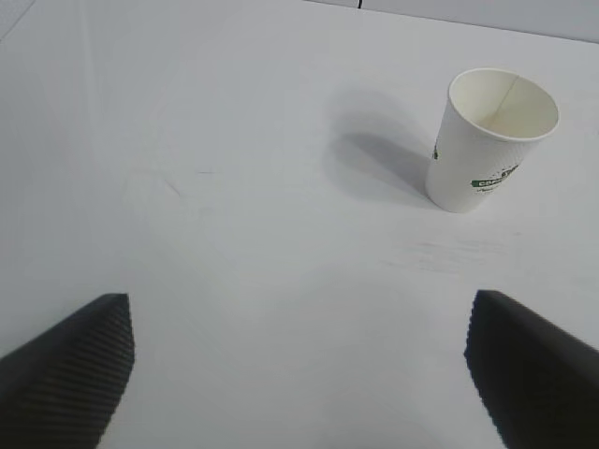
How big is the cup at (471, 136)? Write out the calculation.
True size ≈ 12.9 cm
Endpoints: (425, 184), (528, 80)
Size in pixels = √((528 - 425)² + (184 - 80)²) = 146 px
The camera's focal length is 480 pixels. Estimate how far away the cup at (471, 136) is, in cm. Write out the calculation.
Distance from the camera = focal length × true size / size in pixels = 480 × 12.9 / 146 = 42.4 cm
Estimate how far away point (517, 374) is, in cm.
10.2
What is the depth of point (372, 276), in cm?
42.4
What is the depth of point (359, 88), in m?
0.590
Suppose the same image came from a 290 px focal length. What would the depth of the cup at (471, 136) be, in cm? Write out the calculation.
Distance from the camera = focal length × true size / size in pixels = 290 × 12.9 / 146 = 25.6 cm
